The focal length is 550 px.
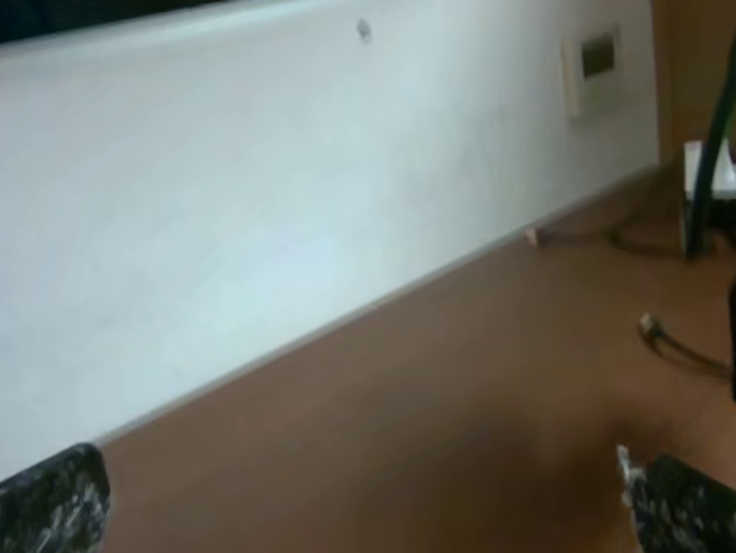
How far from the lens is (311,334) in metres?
0.70

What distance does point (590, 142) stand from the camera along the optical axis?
0.92m

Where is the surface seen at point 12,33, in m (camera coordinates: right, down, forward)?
(-0.324, -0.222, 0.512)

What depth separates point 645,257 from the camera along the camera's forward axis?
0.69 m

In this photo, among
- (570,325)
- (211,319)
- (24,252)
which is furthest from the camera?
(211,319)

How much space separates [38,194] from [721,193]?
21.79 inches

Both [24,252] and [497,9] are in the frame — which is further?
[497,9]

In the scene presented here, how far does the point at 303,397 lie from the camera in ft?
1.91

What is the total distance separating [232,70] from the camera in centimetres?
59.0

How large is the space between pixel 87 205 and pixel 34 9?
18.8 centimetres

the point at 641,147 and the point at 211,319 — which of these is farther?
the point at 641,147

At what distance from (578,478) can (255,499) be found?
258mm

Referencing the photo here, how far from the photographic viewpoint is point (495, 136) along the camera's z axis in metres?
0.80

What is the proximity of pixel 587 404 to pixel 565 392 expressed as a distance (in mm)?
25

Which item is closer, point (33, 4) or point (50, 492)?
point (50, 492)

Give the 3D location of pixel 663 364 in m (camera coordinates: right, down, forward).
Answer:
(0.269, 0.080, 0.490)

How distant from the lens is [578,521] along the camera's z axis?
0.36 metres

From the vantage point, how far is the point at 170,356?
0.62 meters

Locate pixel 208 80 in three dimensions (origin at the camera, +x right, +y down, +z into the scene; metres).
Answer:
(-0.166, -0.203, 0.580)

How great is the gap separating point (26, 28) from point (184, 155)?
174 mm

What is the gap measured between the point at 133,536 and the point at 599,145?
2.862ft

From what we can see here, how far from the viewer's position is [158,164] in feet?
1.87

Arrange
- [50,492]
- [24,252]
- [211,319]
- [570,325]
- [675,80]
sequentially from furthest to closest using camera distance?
[675,80], [211,319], [570,325], [24,252], [50,492]
